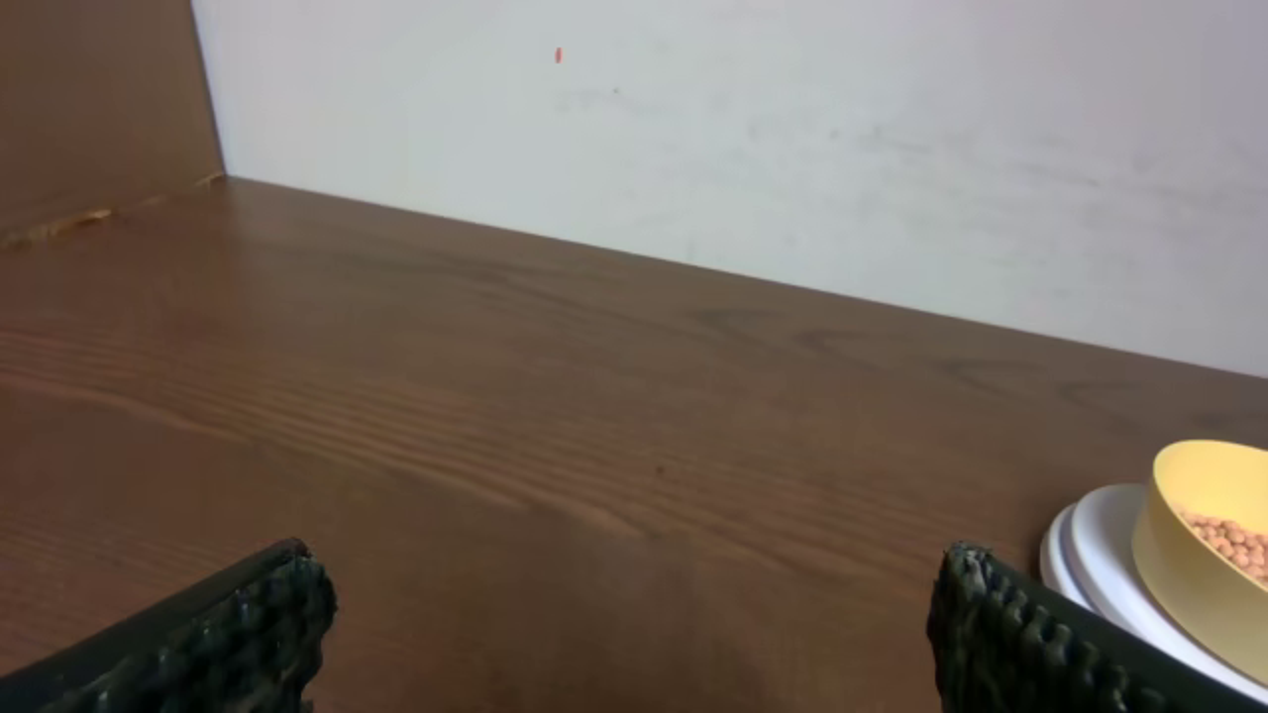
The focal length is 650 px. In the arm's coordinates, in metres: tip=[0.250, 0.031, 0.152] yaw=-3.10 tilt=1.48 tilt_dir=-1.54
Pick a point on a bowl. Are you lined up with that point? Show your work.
Bowl: pixel (1209, 482)
Spot straight below the gripper: below the image
Offset right in the image ≈ 0.291 m
Offset up in the image ≈ 0.167 m
Image right, in the arm's axes = (cos(yaw), sin(yaw)) = (cos(-3.10), sin(-3.10)) = (-0.999, -0.042)
Image up, in the arm's axes = (-sin(yaw), cos(yaw)) = (0.042, -0.999)
Move = offset right × image right + offset up × image up = 0.291 × (-0.999, -0.042) + 0.167 × (0.042, -0.999) = (-0.284, -0.179) m
New position = tip + move = (0.250, 0.031) + (-0.284, -0.179) = (-0.034, -0.148) m
Distance to move = √((-0.284)² + (-0.179)²) = 0.336 m
Lined up (within 0.02 m)? 0.336 ≥ 0.02, so no
